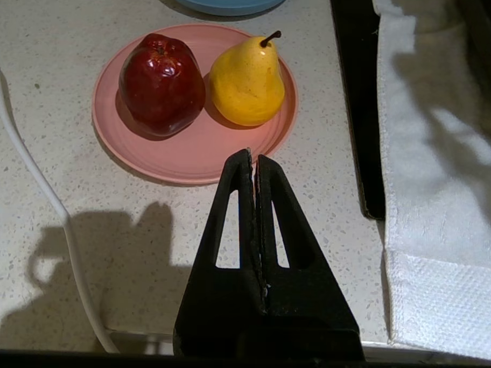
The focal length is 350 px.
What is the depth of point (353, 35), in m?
0.42
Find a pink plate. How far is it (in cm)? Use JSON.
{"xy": [182, 158], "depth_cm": 32.6}
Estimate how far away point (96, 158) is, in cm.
32.8
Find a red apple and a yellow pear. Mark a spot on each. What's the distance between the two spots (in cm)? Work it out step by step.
Red apple: pixel (160, 79), depth ≈ 27.4 cm
Yellow pear: pixel (246, 83), depth ≈ 29.5 cm
Offset in the image plane ≈ 6.9 cm
Depth offset = 29.5 - 27.4 = 2.1 cm
Total distance = √(offset in the image plane² + depth offset²) = √(6.9² + 2.1²) = 7.2 cm
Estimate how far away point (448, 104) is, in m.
0.36
